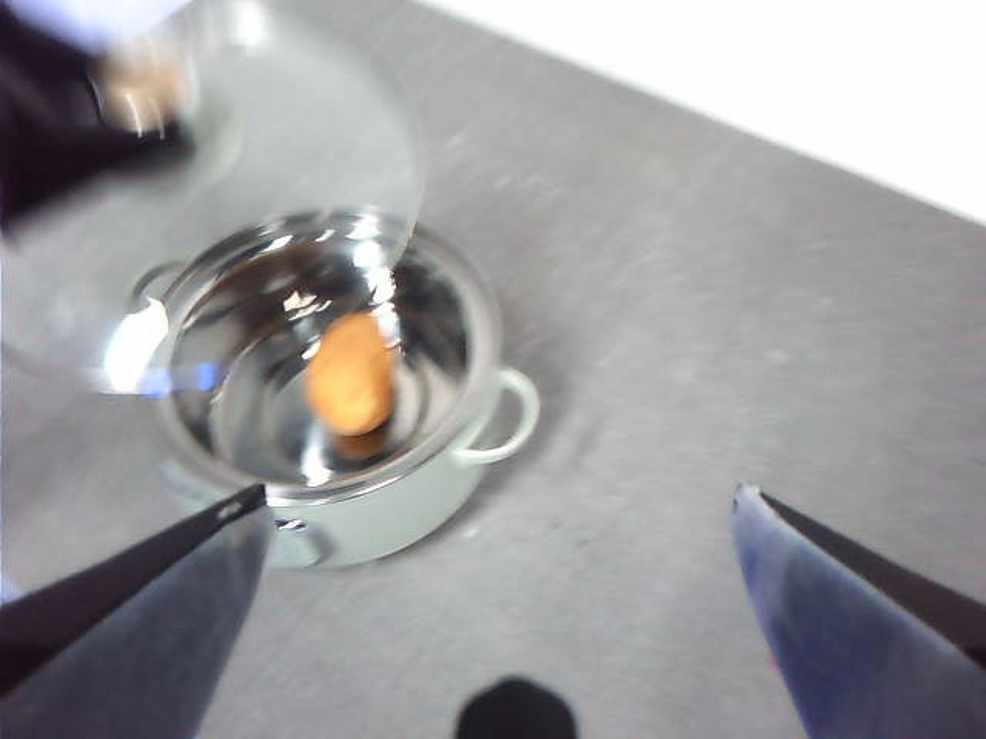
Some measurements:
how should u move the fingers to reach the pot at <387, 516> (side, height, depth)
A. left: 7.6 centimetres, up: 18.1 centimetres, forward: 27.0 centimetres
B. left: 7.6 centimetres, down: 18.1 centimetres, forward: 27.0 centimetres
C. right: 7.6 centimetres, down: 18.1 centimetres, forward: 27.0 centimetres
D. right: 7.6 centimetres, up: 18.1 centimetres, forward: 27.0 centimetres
B.
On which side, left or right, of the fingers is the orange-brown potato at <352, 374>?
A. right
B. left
B.
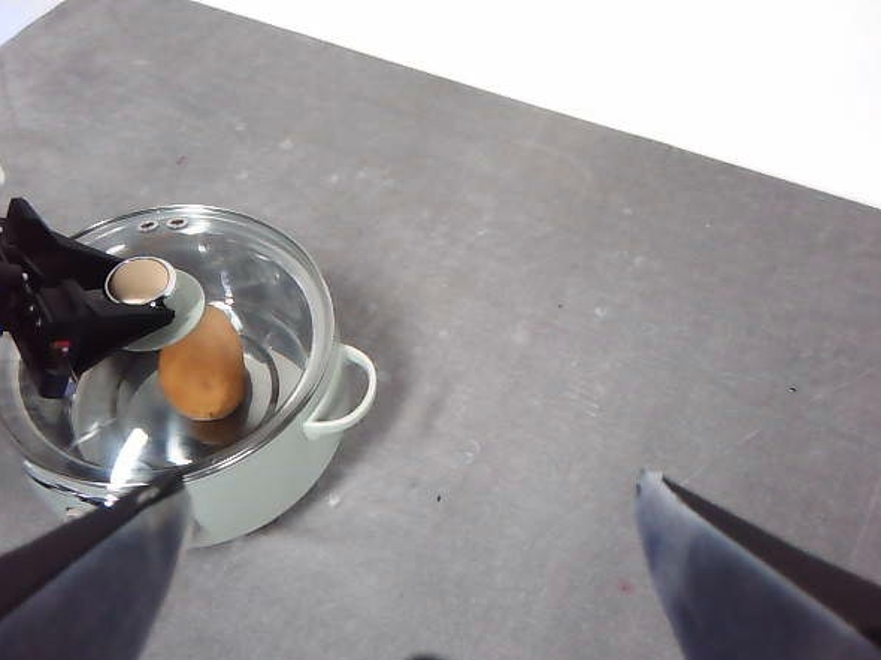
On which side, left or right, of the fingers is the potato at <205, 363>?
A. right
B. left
B.
